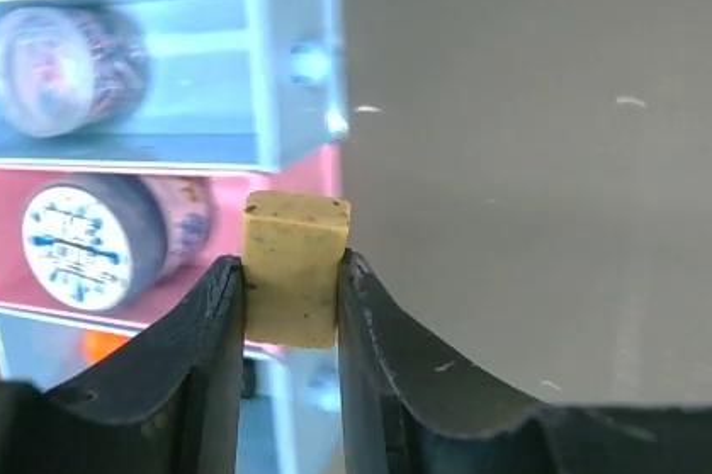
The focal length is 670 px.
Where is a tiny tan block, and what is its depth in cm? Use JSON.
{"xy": [294, 233], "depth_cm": 13.3}
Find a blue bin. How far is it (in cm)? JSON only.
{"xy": [192, 123], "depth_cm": 33.7}
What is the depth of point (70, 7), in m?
0.324
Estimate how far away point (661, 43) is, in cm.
24.7
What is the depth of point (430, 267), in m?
0.307
